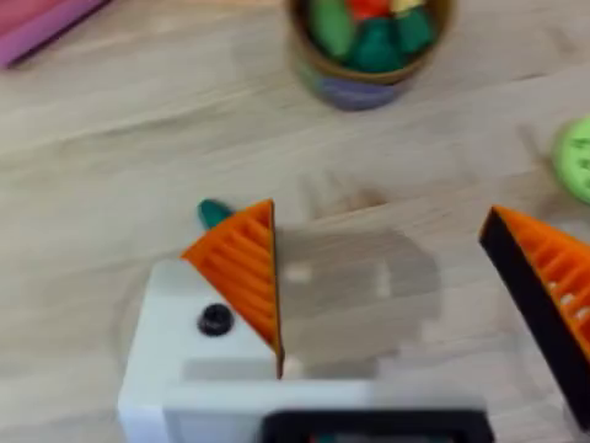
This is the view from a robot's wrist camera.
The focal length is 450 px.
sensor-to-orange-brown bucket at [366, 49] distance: 413 mm
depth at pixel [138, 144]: 471 mm
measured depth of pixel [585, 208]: 458 mm
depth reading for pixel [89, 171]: 464 mm
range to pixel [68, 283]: 437 mm
